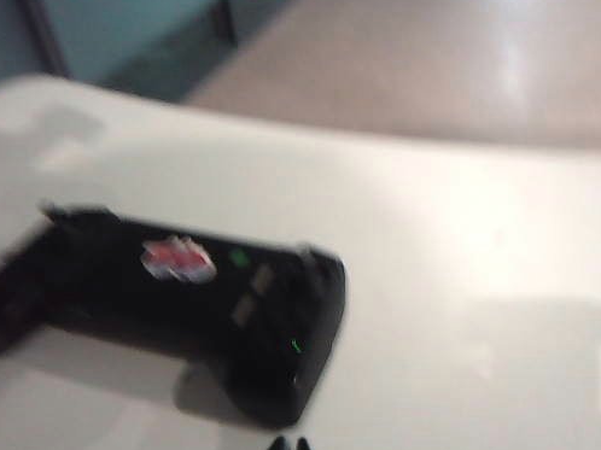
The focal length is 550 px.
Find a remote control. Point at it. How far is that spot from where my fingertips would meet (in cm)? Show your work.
Where the fingertips would meet: pixel (289, 446), depth ≈ 9.6 cm
Remote control: pixel (179, 294), depth ≈ 32.7 cm
Ahead = object depth - fingertip depth = 32.7 - 9.6 = 23.1 cm
Right of the fingertips ≈ -8.8 cm
Down from the fingertips ≈ 0.0 cm
Total distance = √(ahead² + right² + down²) = √(23.1² + (-8.8)² + 0.0²) = 24.7 cm
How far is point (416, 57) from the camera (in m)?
2.25
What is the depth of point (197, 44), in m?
2.11
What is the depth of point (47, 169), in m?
0.49
